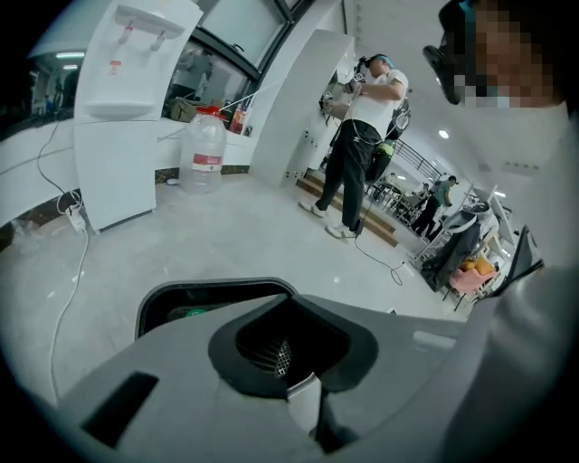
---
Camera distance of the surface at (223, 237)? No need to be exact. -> 597 mm
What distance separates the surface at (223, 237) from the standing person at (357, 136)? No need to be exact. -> 1139 mm
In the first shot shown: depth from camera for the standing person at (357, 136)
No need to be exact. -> 856 mm
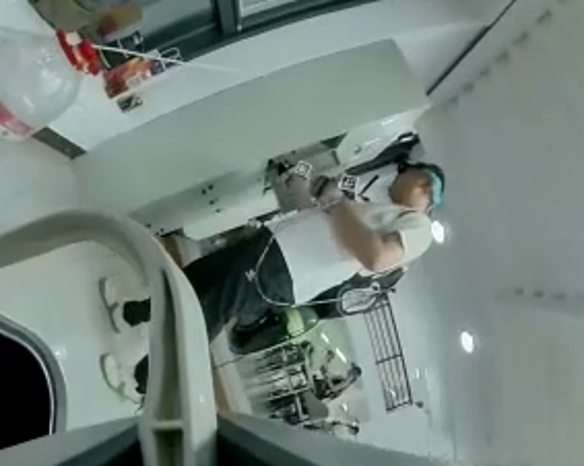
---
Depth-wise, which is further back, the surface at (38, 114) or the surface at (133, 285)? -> The surface at (133, 285)
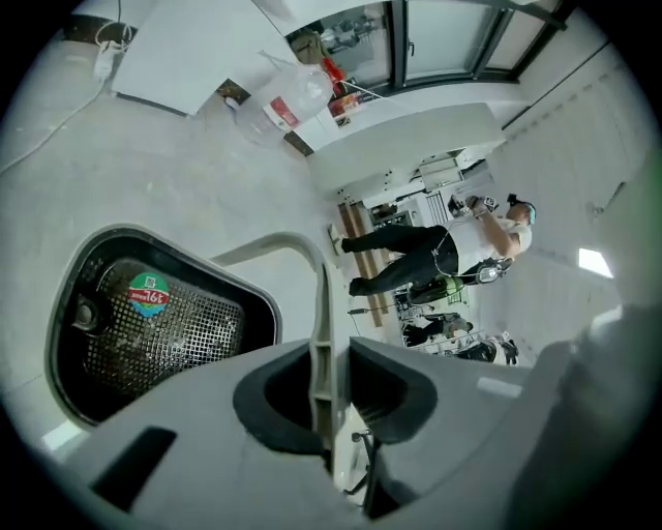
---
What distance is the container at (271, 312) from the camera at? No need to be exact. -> 253 mm
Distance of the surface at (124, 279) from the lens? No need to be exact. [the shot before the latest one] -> 1613 mm
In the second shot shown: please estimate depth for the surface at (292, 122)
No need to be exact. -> 1566 mm
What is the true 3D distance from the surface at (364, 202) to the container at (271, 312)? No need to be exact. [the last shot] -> 2273 mm
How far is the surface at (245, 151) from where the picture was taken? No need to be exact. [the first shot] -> 1280 mm
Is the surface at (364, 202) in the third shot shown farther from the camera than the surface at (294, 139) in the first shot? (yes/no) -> Yes
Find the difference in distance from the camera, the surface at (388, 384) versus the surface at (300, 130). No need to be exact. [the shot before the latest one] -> 3336 mm
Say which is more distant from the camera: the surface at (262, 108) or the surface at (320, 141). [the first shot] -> The surface at (320, 141)
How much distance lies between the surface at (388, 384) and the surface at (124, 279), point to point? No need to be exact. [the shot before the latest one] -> 4706 mm
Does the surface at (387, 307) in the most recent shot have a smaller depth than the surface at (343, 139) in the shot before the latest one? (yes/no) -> No
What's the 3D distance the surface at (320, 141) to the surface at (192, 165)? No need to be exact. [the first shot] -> 1774 mm
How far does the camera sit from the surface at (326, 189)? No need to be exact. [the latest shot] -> 1346 mm
